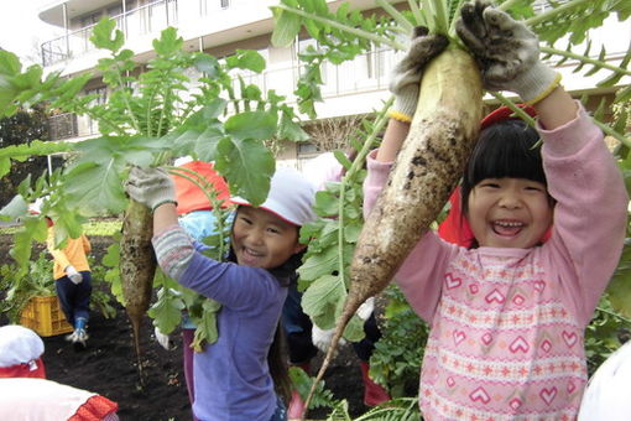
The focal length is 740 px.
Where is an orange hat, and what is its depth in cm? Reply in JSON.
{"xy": [194, 192], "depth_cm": 224.6}
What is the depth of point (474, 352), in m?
1.27
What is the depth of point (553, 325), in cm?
126.4
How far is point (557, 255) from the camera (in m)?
1.29
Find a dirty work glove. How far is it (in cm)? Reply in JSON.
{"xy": [413, 72], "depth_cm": 120.9}
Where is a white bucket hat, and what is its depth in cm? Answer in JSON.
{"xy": [288, 197], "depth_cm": 160.5}
